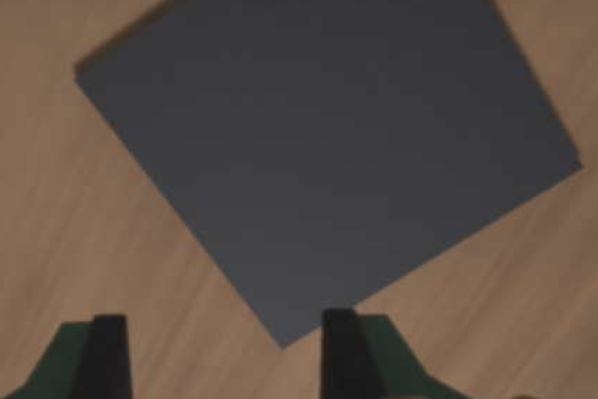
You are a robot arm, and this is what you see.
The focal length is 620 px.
Q1. What's the offset between my fingertips and the tile, per axis of my own frame in centimeters?
A1. 2.8 centimetres right; 2.9 centimetres up; 6.2 centimetres forward

Q2. What's the offset between my fingertips and the spot at pixel [474, 169], per axis of my own frame in centimeters?
A2. 6.5 centimetres right; 1.2 centimetres up; 6.2 centimetres forward

Q3. Tell me how much farther the gripper must advance to line up with the spot at pixel [595, 311]. Use centimeters.
A3. 6.3 centimetres

Q4. Relative to my fingertips, how far to the side is the spot at pixel [595, 311] in centimeters?
A4. 10.5 centimetres right

